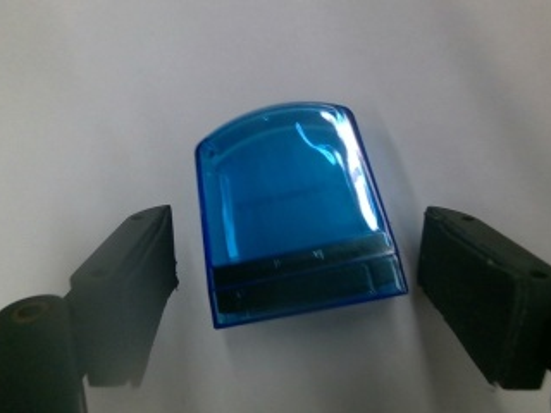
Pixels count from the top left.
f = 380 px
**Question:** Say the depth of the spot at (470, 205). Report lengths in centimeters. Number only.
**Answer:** 11.3

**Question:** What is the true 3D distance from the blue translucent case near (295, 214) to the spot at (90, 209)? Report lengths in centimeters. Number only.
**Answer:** 8.0

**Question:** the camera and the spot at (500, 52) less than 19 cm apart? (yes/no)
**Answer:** yes

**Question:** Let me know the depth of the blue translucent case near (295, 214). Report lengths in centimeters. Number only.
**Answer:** 9.7

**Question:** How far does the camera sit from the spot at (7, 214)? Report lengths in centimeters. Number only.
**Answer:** 13.7

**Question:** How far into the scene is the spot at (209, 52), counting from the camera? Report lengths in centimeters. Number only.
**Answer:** 13.8

